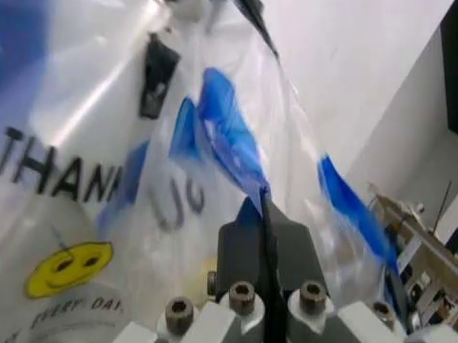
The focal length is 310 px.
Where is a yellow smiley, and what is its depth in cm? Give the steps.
Location: (68, 267)
Opposite edges: (25, 285), (112, 251)
Size in the image = √((112 - 25)² + (285 - 251)²) = 93 px
Physical size ≈ 9.6 cm
Distance = focal length × physical size / size in the image = 310 × 9.6 / 93 = 32.0 cm
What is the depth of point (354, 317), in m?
0.073
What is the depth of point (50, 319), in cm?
34.3
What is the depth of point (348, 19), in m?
0.450
